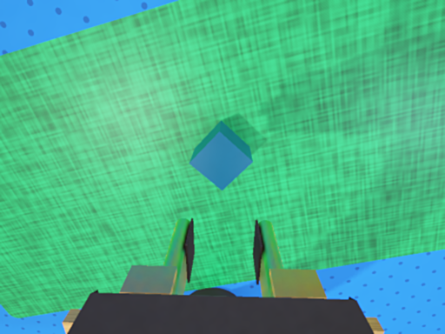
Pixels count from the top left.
the cube approach depth from fingertips (metres) = 0.110
gripper-frame in-plane TCP move to the cube (metres; positive means right and down) = -0.003, -0.005
